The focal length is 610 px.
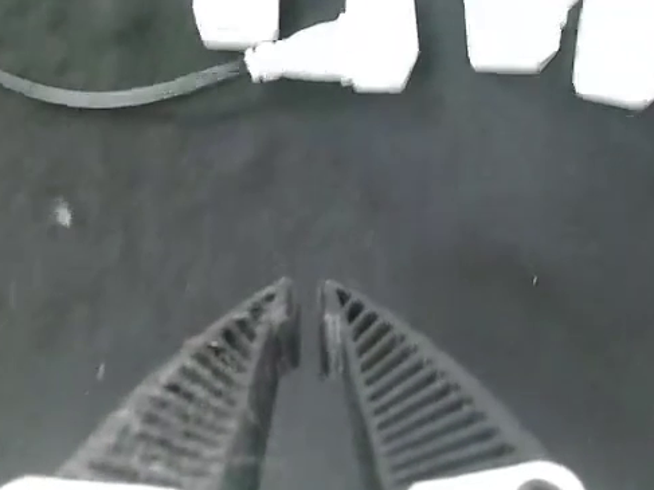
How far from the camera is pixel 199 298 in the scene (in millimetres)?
206

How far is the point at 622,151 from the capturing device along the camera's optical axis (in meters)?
0.232

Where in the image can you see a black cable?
(79, 95)

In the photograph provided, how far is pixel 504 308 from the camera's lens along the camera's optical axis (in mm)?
217

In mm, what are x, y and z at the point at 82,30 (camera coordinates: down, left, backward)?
(-78, 89, -220)

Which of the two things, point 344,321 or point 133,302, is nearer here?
point 344,321

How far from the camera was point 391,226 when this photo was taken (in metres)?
0.218

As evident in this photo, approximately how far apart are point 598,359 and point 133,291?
0.531 feet

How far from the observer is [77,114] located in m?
0.214

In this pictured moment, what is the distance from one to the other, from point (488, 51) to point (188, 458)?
0.186 meters

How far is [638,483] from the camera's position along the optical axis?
8.24 inches

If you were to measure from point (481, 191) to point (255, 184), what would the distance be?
8.3 cm

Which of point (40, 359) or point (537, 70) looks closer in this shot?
point (40, 359)

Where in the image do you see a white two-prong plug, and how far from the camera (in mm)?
[308, 54], 213 mm

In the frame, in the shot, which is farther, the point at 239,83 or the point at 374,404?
the point at 239,83

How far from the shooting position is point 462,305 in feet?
0.708

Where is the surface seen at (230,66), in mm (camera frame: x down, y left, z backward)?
(-66, 36, -223)

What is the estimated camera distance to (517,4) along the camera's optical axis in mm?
209
